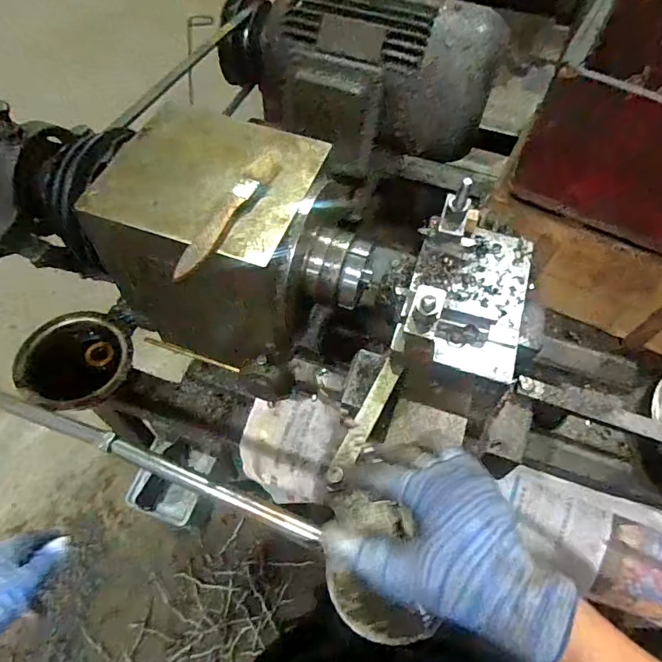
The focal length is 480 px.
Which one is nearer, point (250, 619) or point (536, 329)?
point (536, 329)

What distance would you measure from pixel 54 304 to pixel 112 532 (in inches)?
29.04

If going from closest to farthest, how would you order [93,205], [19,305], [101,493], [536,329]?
[93,205] → [536,329] → [101,493] → [19,305]

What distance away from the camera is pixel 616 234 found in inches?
22.39

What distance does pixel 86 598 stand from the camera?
1185mm

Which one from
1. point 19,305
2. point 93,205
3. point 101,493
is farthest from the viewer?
point 19,305

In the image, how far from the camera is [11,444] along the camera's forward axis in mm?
1323

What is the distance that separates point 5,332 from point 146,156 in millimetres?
1326

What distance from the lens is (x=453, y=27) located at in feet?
1.93

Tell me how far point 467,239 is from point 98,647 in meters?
1.24

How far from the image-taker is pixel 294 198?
407mm

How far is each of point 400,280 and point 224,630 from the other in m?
0.99

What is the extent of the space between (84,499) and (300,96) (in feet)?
3.93

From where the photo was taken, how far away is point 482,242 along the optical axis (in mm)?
514

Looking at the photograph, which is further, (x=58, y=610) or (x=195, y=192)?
(x=58, y=610)

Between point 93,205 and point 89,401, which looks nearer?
point 93,205

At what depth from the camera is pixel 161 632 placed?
1104mm

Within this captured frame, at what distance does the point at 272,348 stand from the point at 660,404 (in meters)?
0.40

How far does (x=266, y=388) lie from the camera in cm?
52.0

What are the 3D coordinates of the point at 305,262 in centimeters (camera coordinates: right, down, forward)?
(-2.3, -6.2, 43.7)

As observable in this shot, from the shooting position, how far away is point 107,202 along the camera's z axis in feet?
1.32

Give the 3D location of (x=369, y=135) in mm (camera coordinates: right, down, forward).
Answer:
(49, -247, 607)

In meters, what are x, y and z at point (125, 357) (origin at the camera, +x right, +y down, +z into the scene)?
(-0.256, 0.033, 0.600)
